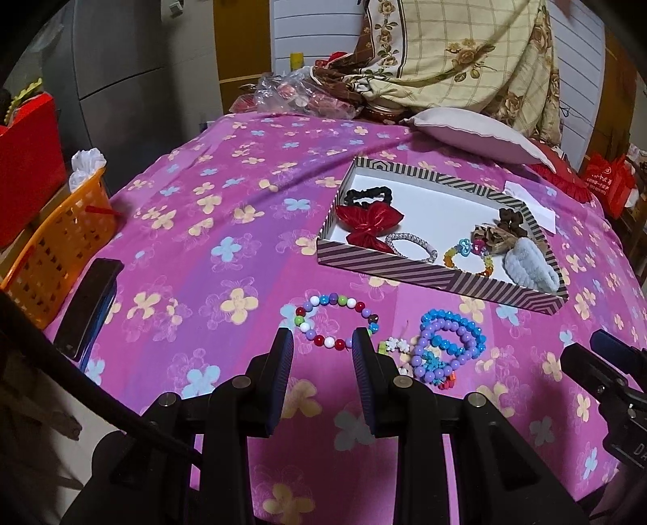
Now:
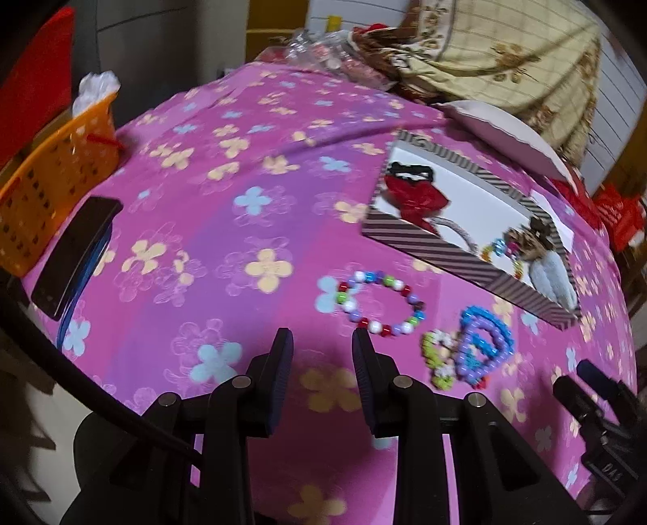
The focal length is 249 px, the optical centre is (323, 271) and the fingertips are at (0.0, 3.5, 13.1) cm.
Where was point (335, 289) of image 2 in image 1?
[295, 314]
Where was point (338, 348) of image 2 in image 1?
[298, 364]
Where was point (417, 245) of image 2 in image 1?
[370, 263]
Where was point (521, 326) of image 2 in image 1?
[496, 320]
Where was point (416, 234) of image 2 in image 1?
[367, 254]
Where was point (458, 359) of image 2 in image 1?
[415, 362]
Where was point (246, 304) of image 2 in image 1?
[222, 335]
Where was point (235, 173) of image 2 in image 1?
[210, 227]
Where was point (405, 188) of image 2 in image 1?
[357, 214]
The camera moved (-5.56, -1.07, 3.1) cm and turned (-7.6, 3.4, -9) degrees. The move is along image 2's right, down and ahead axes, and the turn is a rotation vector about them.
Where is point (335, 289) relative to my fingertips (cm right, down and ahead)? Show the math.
In image 1: (295, 314)
Lens distortion: small
Corrected for the turn = (295, 314) rotated by (7.6, -3.4, 9) degrees = (277, 275)
Shift in x = 277 − 335 = -58 px
Pixels from centre = 277 − 323 = -46 px
Depth = (focal length × move right − pixels from centre × move ahead) ÷ shift = (249 × (-5.56) − (-46) × 3.1) ÷ (-58) = (-1384.44 − (-142.6)) ÷ (-58) = -1241.84 ÷ (-58) = 21.4 cm
Right of the camera = (x − centre x) × depth ÷ focal length = (335 − 323) × 21.4 ÷ 249 = 1.0 cm
Down from the camera = (y − centre y) × depth ÷ focal length = (289 − 271) × 21.4 ÷ 249 = 1.5 cm
Offset = (right, down, depth) − fingertips = (1.0, 1.5, 21.4) − (0.0, 3.5, 13.1) = (1.0, -2.0, 8.3) cm
Between the fingers? no
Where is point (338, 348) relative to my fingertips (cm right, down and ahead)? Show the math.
In image 1: (298, 364)
Lens distortion: small
Corrected for the turn = (298, 364) rotated by (7.6, -3.4, 9) degrees = (273, 323)
Shift in x = 273 − 338 = -65 px
Pixels from centre = 273 − 323 = -50 px
Depth = (focal length × move right − pixels from centre × move ahead) ÷ shift = (249 × (-5.56) − (-50) × 3.1) ÷ (-65) = (-1384.44 − (-155)) ÷ (-65) = -1229.44 ÷ (-65) = 18.9 cm
Right of the camera ≈ 1.1 cm
Down from the camera ≈ 6.1 cm
Offset = (right, down, depth) − fingertips = (1.1, 6.1, 18.9) − (0.0, 3.5, 13.1) = (1.1, 2.6, 5.8) cm
Between the fingers? no
